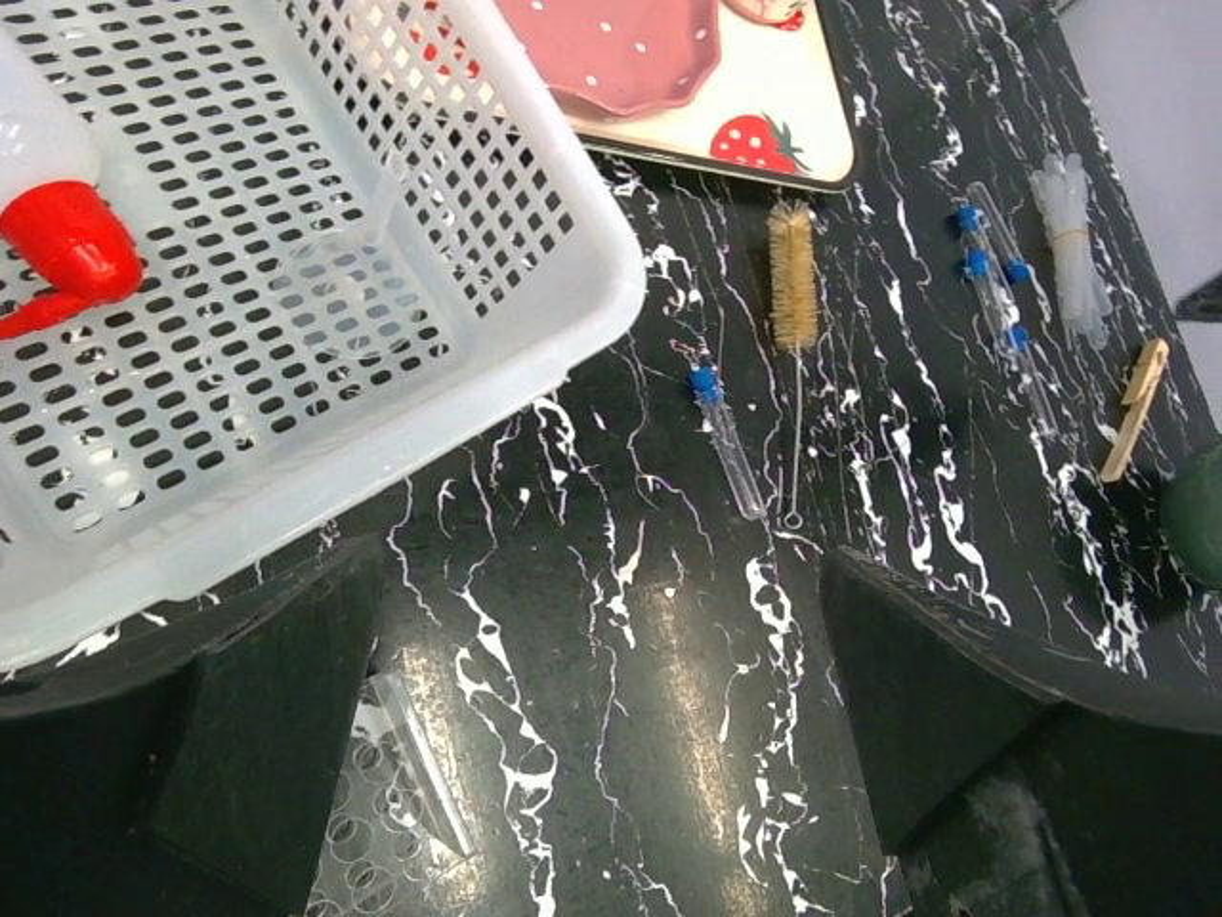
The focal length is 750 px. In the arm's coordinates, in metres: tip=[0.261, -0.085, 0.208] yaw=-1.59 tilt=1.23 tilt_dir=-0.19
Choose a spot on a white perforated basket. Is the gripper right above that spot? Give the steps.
White perforated basket: at (188, 425)
Where the gripper would land: (402, 643)
Gap right in the picture ≈ -0.096 m
Gap up in the picture ≈ 0.080 m
Picture right, in the arm's axes = (cos(yaw), sin(yaw)) = (cos(-1.59), sin(-1.59)) = (-0.019, -1.000)
Picture up, in the arm's axes = (-sin(yaw), cos(yaw)) = (1.000, -0.019)
Move = gap right × picture right + gap up × picture up = -0.096 × (-0.019, -1.000) + 0.080 × (1.000, -0.019) = (0.082, 0.094) m
Goal = tip + move = (0.261, -0.085) + (0.082, 0.094) = (0.343, 0.009) m
Length of the move = √(0.082² + 0.094²) = 0.125 m
Lined up (within 0.02 m)? 0.125 ≥ 0.02, so no
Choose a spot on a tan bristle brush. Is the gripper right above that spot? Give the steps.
Tan bristle brush: at (791, 234)
Where the gripper would land: (402, 643)
Gap right in the picture ≈ 0.207 m
Gap up in the picture ≈ 0.257 m
Picture right, in the arm's axes = (cos(yaw), sin(yaw)) = (cos(-1.59), sin(-1.59)) = (-0.019, -1.000)
Picture up, in the arm's axes = (-sin(yaw), cos(yaw)) = (1.000, -0.019)
Move = gap right × picture right + gap up × picture up = 0.207 × (-0.019, -1.000) + 0.257 × (1.000, -0.019) = (0.253, -0.212) m
Goal = tip + move = (0.261, -0.085) + (0.253, -0.212) = (0.514, -0.297) m
Length of the move = √(0.253² + (-0.212)²) = 0.330 m
Lined up (within 0.02 m)? 0.330 ≥ 0.02, so no
